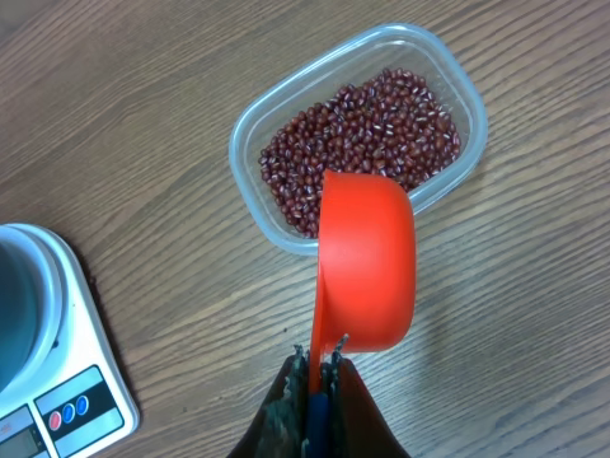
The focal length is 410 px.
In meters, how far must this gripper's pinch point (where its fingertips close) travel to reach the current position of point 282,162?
0.22

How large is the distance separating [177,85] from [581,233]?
36.0cm

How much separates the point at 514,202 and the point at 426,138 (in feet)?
0.28

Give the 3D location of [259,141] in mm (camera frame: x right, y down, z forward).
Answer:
(-32, -62, 295)

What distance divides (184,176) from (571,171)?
312mm

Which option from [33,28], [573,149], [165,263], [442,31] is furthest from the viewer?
[33,28]

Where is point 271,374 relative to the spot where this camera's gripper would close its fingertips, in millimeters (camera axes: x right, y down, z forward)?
(-31, 79, 231)

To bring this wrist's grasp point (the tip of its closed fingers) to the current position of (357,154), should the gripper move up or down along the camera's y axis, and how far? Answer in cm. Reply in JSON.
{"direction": "up", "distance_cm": 8.6}

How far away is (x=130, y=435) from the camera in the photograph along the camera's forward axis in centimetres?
35.0

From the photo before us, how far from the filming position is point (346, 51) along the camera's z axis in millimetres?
269

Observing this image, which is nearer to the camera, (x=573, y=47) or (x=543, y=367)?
(x=543, y=367)

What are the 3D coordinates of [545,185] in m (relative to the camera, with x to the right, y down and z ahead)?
(0.176, -0.032, 0.290)

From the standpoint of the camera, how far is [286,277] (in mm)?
333

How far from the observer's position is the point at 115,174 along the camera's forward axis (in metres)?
0.39

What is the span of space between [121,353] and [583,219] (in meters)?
0.38

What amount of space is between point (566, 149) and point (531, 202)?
4.7 centimetres

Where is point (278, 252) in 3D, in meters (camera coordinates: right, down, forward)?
(-0.021, 0.019, 0.339)

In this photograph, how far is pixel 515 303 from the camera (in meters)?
0.28

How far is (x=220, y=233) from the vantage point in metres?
0.35

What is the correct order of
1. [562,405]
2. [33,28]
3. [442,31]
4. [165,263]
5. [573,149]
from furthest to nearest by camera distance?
[33,28], [165,263], [442,31], [573,149], [562,405]

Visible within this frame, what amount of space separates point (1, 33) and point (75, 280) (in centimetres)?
30.1

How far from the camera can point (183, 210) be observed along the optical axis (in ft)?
1.21

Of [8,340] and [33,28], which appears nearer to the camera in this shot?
[8,340]

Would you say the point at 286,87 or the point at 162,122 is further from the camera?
the point at 162,122

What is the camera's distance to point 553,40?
304 mm

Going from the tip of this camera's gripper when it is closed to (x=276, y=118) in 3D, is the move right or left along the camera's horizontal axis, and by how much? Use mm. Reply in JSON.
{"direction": "left", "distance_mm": 25}

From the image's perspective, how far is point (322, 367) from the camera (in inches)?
3.37
